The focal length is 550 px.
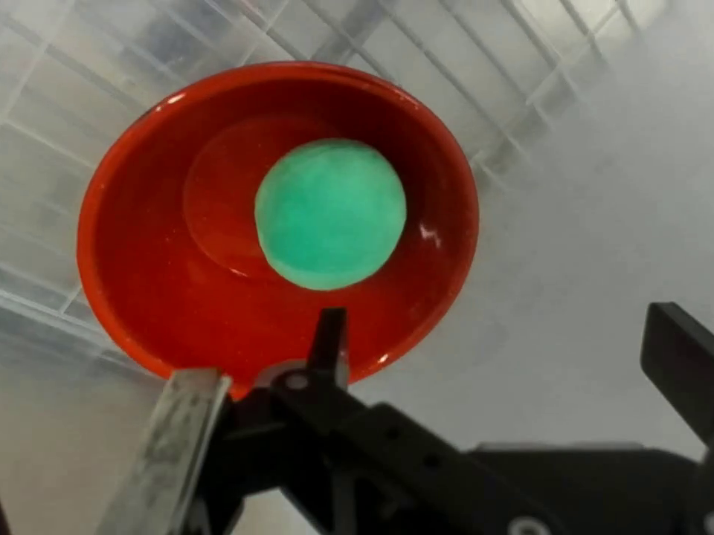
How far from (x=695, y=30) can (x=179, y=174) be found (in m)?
0.259

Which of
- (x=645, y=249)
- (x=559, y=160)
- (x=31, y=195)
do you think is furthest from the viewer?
(x=645, y=249)

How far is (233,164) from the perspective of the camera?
24.9cm

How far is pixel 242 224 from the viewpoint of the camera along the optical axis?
0.876ft

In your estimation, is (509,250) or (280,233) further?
(509,250)

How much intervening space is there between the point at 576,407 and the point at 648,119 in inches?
8.43

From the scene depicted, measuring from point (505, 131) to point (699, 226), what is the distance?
164 mm

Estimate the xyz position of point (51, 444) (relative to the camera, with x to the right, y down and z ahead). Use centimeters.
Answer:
(-16.5, 9.7, 31.2)

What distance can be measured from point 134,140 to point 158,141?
0.022m

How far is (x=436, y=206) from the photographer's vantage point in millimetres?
228

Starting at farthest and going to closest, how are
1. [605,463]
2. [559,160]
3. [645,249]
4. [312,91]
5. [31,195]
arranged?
[645,249]
[559,160]
[31,195]
[312,91]
[605,463]

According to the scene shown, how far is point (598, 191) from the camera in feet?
0.982

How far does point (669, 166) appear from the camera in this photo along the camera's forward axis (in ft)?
0.993

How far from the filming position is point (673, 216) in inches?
12.70

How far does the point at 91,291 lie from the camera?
0.693 feet

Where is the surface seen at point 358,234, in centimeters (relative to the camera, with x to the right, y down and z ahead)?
(0.1, -1.4, 23.0)

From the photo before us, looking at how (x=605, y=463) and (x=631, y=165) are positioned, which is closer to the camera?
(x=605, y=463)

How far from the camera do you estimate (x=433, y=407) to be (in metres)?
0.365

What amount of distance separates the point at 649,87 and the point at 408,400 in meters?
0.233

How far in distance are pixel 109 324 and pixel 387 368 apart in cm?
17.2

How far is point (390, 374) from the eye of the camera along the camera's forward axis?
34.3cm

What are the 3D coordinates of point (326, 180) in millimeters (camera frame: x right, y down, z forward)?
(-12, -35, 220)

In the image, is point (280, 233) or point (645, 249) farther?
point (645, 249)
